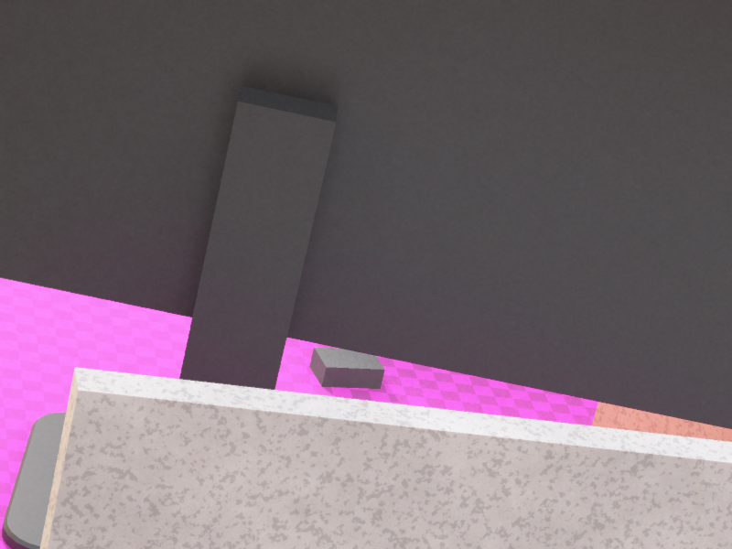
Question: Can you tell me whether pixel (x=532, y=262) or the block at (x=346, y=369) is closer to the camera?
Answer: That's pixel (x=532, y=262).

Question: Distance of pixel (x=231, y=261) from the lens?
Answer: 1.5 m, roughly.

Question: pixel (x=271, y=379) further than 0.7 m from cam
Yes or no?
Answer: yes

Question: i need the depth for pixel (x=376, y=121)
Answer: That's 1.5 m.

Question: Please compare pixel (x=116, y=349) and pixel (x=268, y=524) and say which is nearer to the camera.
Answer: Pixel (x=268, y=524) is in front.

Question: i need the depth for pixel (x=116, y=308)
Answer: Roughly 1.8 m from the viewpoint.

